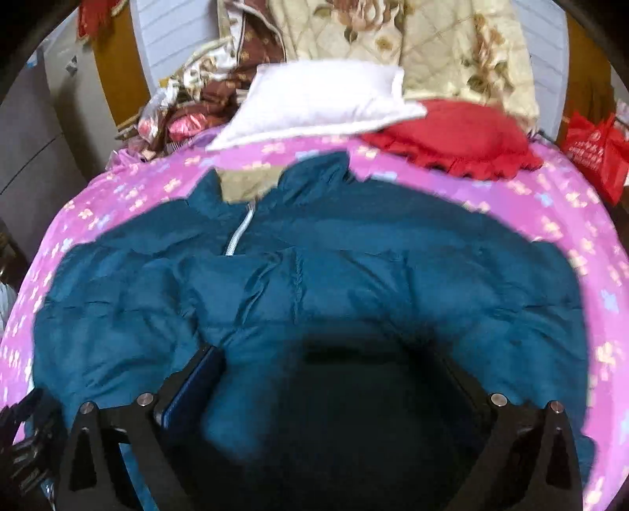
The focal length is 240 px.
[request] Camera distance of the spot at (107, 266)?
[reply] 0.190m.
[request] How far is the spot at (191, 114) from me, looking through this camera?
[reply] 0.507m.
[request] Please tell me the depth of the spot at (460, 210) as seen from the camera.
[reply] 0.195m.
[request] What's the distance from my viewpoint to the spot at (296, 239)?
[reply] 0.189m.
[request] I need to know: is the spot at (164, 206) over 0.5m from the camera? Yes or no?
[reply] No.
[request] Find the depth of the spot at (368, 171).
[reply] 0.289m.
